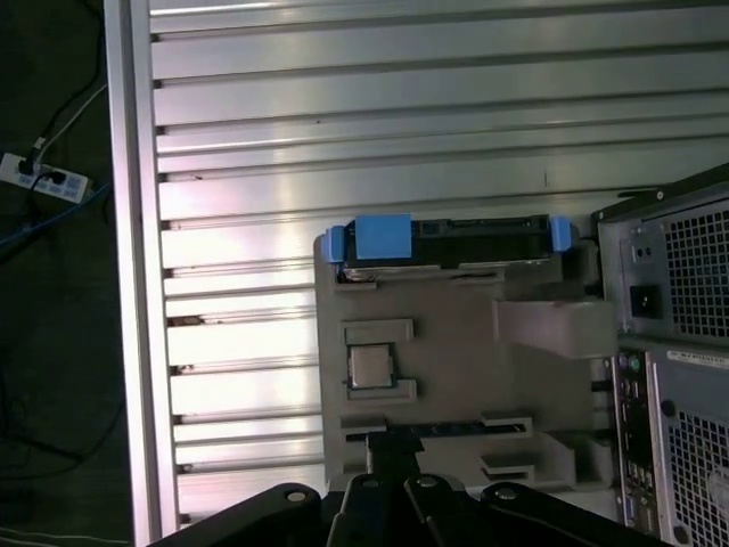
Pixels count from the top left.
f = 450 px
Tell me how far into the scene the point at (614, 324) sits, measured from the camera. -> 22.6 cm
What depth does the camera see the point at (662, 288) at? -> 31.4 cm
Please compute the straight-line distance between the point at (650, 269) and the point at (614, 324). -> 13.2 cm
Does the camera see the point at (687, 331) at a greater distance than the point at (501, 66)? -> no
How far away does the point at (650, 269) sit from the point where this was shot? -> 32.5 cm
